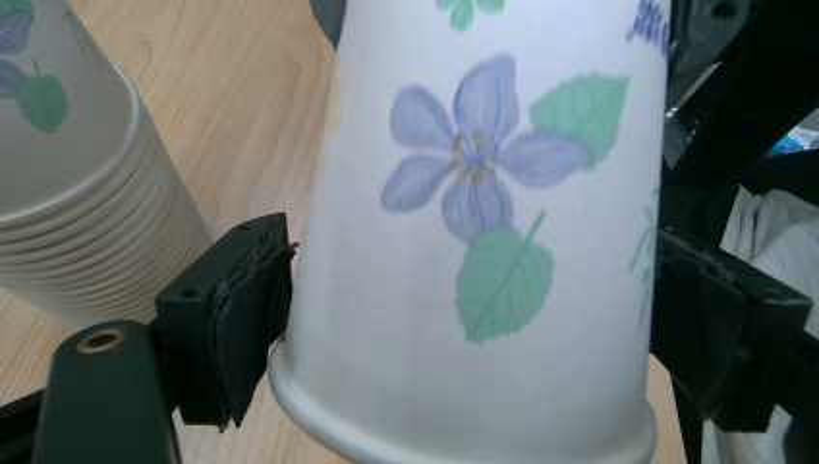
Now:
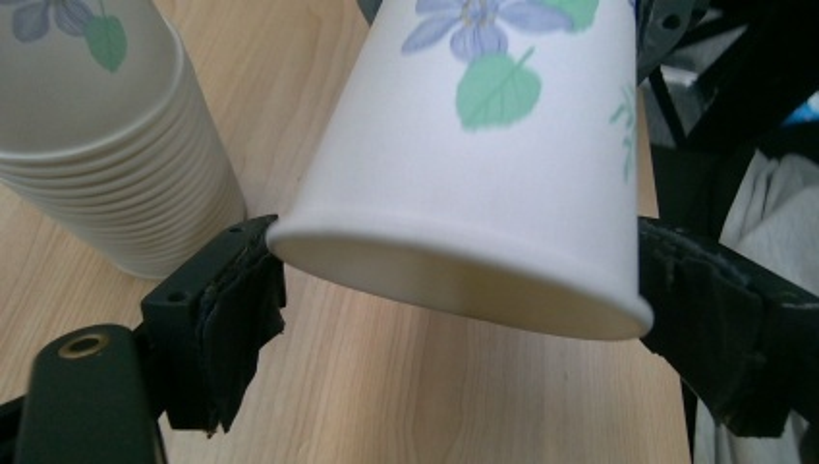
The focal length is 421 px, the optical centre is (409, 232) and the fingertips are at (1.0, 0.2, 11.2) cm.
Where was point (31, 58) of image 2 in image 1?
out of view
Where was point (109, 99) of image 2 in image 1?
[47, 161]
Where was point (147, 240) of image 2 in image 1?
[104, 302]
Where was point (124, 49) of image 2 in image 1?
[65, 108]
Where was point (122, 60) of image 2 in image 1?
[62, 120]
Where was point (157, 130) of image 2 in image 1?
[108, 188]
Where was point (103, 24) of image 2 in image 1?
[38, 84]
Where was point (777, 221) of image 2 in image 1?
[768, 259]
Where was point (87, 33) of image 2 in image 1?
[19, 95]
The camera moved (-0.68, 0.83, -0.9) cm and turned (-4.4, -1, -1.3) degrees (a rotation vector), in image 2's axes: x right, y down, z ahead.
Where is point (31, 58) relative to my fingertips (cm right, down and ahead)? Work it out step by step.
Same point in image 1: out of view, so can't triangulate
Estimated depth ~ 9.9 cm
Right of the camera = (x - centre x) * depth / focal length = (31 - 409) * 9.9 / 421 = -8.9 cm
Down from the camera = (y - centre y) * depth / focal length = (58 - 232) * 9.9 / 421 = -4.1 cm
Offset = (right, down, depth) - fingertips = (-8.9, -4.1, 9.9) - (1.0, 0.2, 11.2) = (-9.9, -4.3, -1.3) cm
Is that point where the fingertips would close? no
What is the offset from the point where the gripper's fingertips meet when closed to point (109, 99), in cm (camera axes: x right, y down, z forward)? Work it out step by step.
Same point in image 1: (47, 161)
Lens distortion: small
Corrected for the turn = (47, 161) rotated by (4.4, 1, 1.3) degrees = (56, 120)
Parallax in x = 56 - 109 = -53 px
Pixels from centre = 56 - 409 = -353 px
Depth = (focal length * move right - pixels from centre * move ahead) / parallax = (421 * (-0.68) - (-353) * (-0.9)) / (-53) = (-286.28 - 317.7) / (-53) = -603.98 / (-53) = 11.4 cm
Right of the camera = (x - centre x) * depth / focal length = (109 - 409) * 11.4 / 421 = -8.1 cm
Down from the camera = (y - centre y) * depth / focal length = (99 - 232) * 11.4 / 421 = -3.6 cm
Offset = (right, down, depth) - fingertips = (-8.1, -3.6, 11.4) - (1.0, 0.2, 11.2) = (-9.1, -3.8, 0.2) cm
Is that point where the fingertips would close? no
